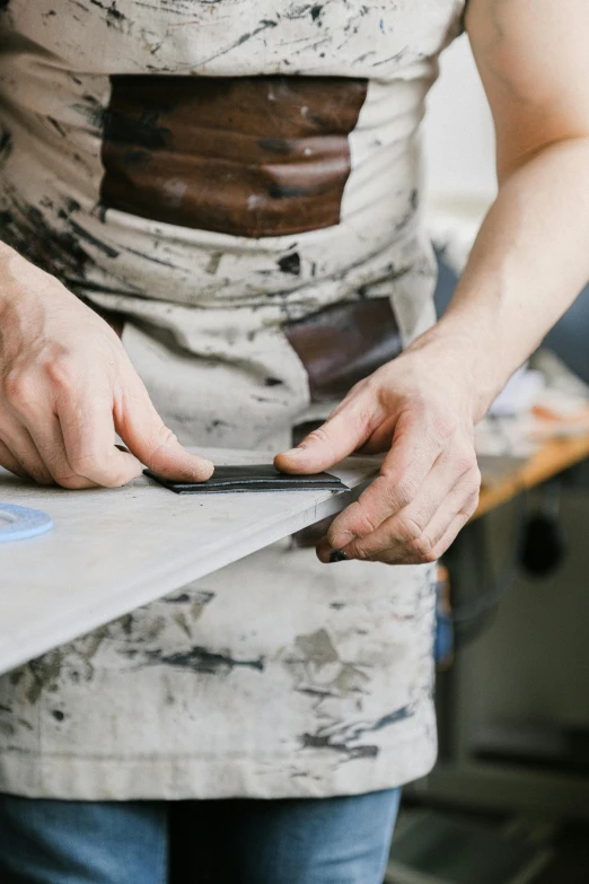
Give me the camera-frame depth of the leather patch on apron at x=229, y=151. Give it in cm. 101.1 cm.
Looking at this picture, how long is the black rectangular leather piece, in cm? 10.5 cm.
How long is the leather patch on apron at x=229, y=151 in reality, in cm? 15.2 cm.
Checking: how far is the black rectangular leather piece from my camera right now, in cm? 90.0 cm.
